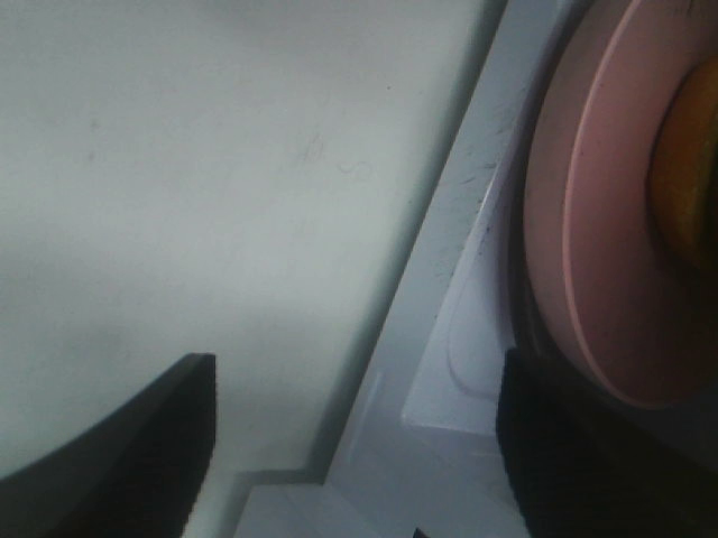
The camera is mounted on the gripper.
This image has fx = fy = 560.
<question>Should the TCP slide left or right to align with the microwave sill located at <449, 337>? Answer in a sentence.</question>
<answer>That's right.</answer>
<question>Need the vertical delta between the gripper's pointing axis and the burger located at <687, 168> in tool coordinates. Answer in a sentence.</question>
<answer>It's 0.5 in up.</answer>
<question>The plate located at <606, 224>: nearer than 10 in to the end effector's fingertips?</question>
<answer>yes</answer>
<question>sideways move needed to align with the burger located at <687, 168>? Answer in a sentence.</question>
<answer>I'd say 6.1 in right.</answer>
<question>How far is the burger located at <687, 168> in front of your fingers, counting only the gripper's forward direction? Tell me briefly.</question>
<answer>Around 6.0 in forward.</answer>
